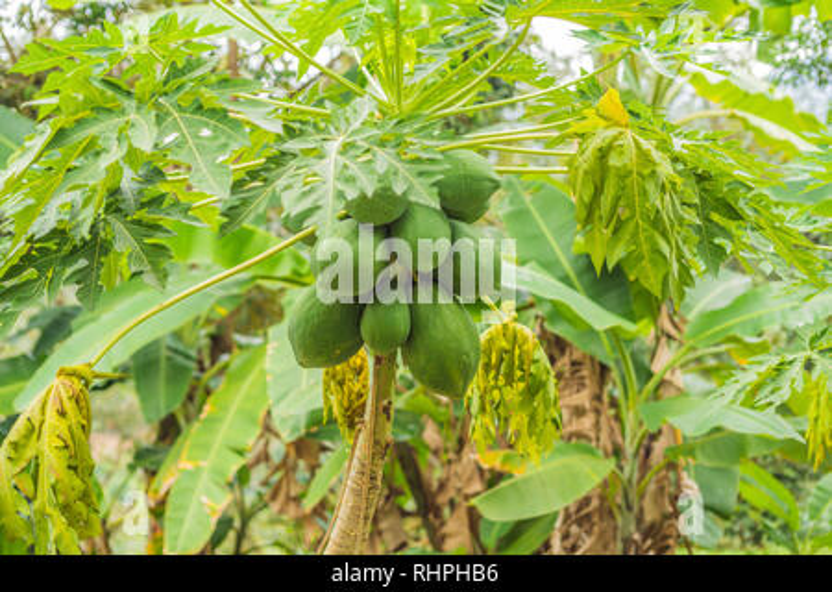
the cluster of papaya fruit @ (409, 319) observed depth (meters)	1.95
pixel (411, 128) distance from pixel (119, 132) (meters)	0.47
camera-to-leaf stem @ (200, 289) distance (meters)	1.96
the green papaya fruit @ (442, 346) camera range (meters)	1.92
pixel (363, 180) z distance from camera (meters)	1.79
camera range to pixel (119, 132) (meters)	1.84
